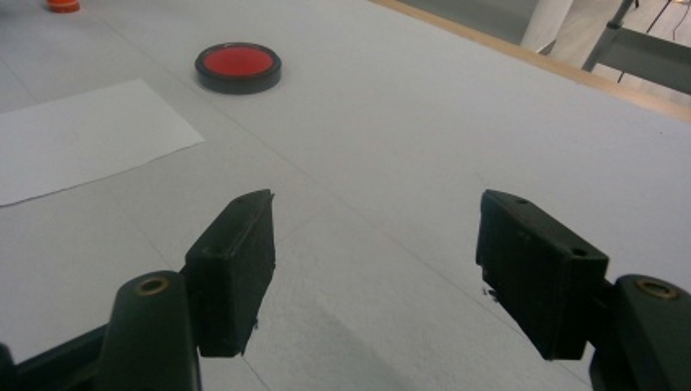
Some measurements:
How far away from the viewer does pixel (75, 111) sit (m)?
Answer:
0.242m.
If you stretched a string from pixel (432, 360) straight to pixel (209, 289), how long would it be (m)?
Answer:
0.112m.
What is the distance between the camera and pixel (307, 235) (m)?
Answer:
0.186m.
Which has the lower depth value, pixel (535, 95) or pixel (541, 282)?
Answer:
Pixel (541, 282).
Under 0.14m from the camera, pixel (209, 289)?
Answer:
Yes.
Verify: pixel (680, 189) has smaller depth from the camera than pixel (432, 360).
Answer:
No.
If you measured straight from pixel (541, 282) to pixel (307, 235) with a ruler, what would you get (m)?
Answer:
0.128m.
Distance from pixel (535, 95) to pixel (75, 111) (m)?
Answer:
0.368m.
